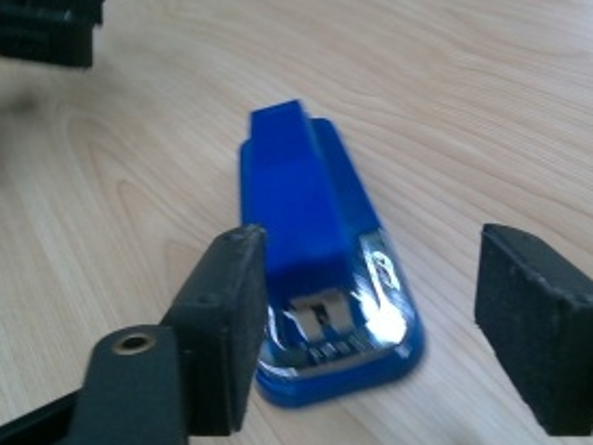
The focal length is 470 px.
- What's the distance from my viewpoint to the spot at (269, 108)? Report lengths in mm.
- 196 millimeters.
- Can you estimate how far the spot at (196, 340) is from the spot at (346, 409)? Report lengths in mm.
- 88 millimeters.
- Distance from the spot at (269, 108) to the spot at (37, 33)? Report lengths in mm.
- 157 millimeters.
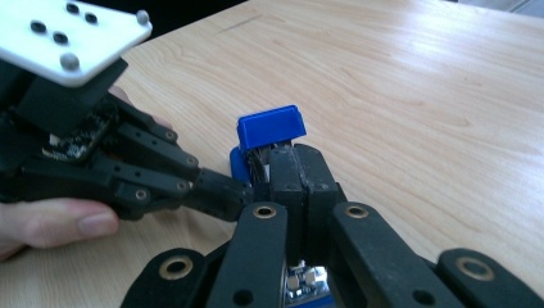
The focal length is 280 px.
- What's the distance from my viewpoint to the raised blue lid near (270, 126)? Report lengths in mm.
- 131 millimeters.
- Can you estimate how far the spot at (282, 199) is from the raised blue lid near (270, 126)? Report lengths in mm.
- 63 millimeters.
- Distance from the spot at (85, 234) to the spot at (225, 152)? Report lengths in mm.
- 130 millimeters.
